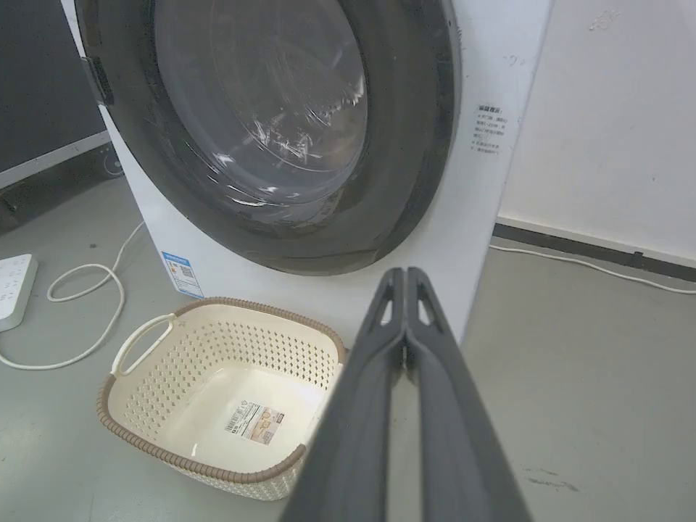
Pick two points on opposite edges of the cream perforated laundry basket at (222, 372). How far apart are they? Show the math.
Physical size: about 25.9 cm
Endpoints: (183, 472), (251, 303)
Size in the image = sqrt((251 - 183)^2 + (472 - 303)^2) = 182 px
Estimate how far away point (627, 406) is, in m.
0.636
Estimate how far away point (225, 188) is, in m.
0.509
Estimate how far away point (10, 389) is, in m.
0.599
